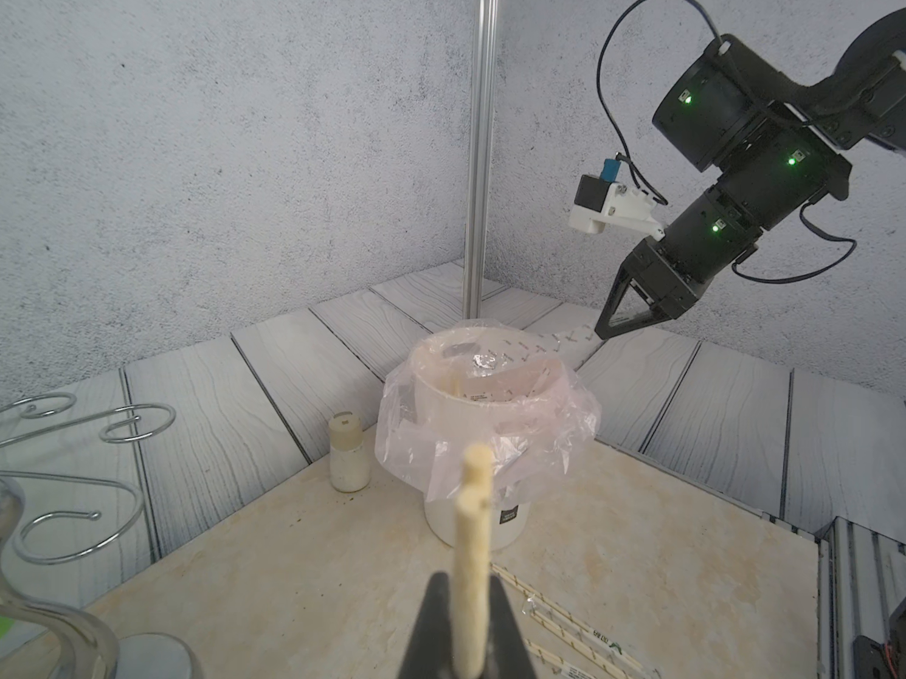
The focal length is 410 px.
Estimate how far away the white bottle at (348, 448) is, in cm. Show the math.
Physical size ≈ 12.0 cm
Edges: (346, 411), (351, 492)
Size in pixels = sqrt((351 - 346)^2 + (492 - 411)^2) = 81 px
Depth = focal length * physical size / size in pixels = 410 * 12.0 / 81 = 60.7 cm
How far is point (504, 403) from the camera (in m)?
0.427
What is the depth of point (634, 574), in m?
0.542
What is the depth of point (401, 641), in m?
0.461
